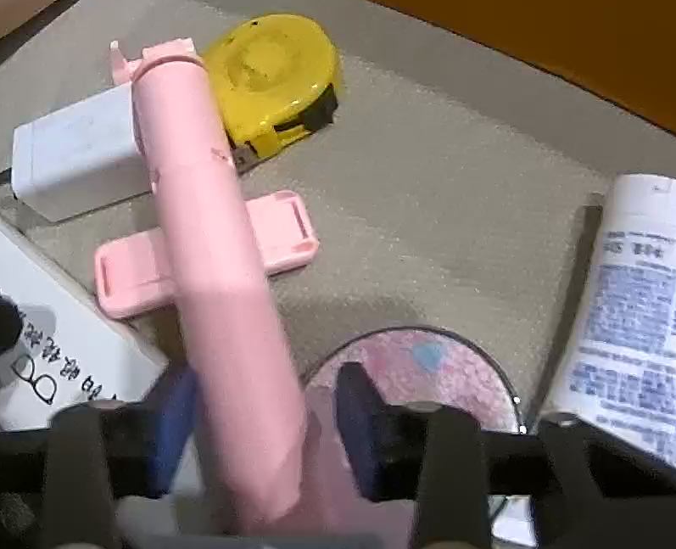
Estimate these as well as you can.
Operator: Give a pixel on the round pink compact, and its distance along the optical axis in cm.
Robot: (x=431, y=376), 18.7 cm
Operator: Of the surface at (x=149, y=210) and the pink selfie stick at (x=192, y=162), which is a longer way from the camera?
Robot: The surface at (x=149, y=210) is further.
Operator: Work out how far the surface at (x=549, y=400) is from the camera's viewpoint.
Robot: Maybe 17.7 cm.
Operator: How far do you reckon the white charger at (x=75, y=162) is from the surface at (x=505, y=51)?
Robot: Roughly 17.3 cm.
Operator: Distance of the surface at (x=220, y=65) from the lens?
Robot: Roughly 23.4 cm from the viewpoint.
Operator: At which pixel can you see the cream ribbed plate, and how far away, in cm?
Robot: I can't find the cream ribbed plate in this picture.
Operator: does the camera sit more than 40 cm from the white flat box
Robot: no
